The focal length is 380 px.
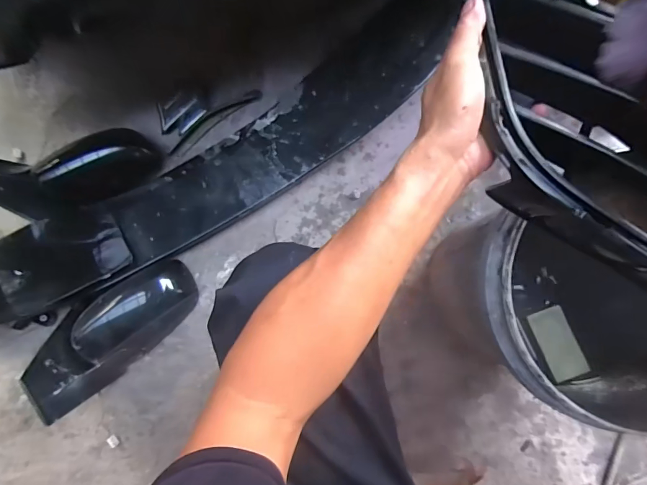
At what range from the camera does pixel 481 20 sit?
0.318 m

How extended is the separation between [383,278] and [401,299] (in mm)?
504

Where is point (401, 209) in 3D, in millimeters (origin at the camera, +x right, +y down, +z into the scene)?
(60, -25, 301)

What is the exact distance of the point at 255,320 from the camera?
0.933 feet

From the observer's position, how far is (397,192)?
0.305 meters

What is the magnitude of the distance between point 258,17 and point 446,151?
2.295 ft

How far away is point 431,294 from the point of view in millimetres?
772

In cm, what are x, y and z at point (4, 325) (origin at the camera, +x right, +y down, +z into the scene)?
(-70.0, 18.4, 81.1)

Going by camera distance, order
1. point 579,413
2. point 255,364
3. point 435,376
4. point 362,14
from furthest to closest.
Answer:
point 362,14, point 435,376, point 579,413, point 255,364

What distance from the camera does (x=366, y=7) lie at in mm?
872

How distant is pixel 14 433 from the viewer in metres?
0.756

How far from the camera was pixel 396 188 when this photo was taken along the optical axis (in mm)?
306

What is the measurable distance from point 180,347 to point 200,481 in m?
0.590

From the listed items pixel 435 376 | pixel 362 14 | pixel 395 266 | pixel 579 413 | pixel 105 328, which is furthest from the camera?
pixel 362 14

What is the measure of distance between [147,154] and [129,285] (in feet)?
0.965

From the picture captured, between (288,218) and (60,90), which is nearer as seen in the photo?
(288,218)

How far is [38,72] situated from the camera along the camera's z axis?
2.886ft

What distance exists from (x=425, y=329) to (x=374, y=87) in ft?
1.573

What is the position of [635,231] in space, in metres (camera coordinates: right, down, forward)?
(0.227, -0.008, 0.289)

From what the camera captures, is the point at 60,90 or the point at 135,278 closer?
the point at 135,278

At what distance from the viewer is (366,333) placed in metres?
0.305

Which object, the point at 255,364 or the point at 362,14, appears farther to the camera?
the point at 362,14

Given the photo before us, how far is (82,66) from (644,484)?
4.349 ft
